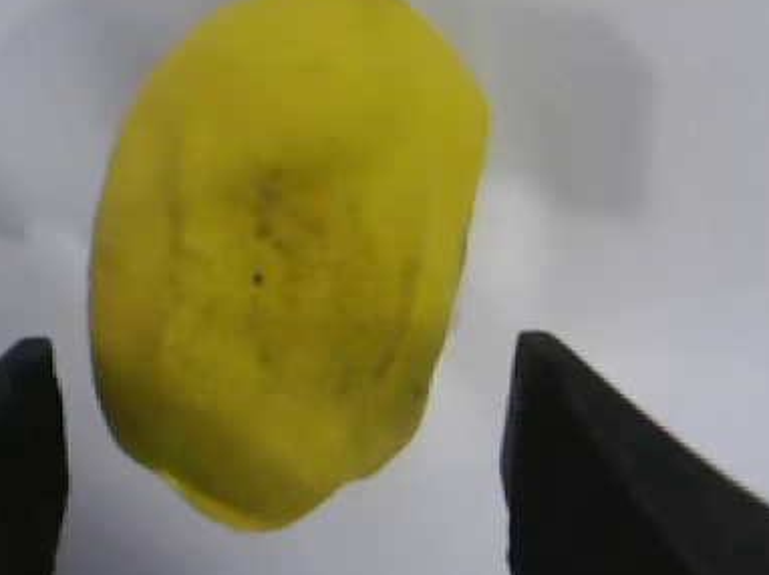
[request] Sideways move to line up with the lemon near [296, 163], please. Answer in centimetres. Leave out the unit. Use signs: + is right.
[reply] +0.2
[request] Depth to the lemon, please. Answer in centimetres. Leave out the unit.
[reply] 9.9
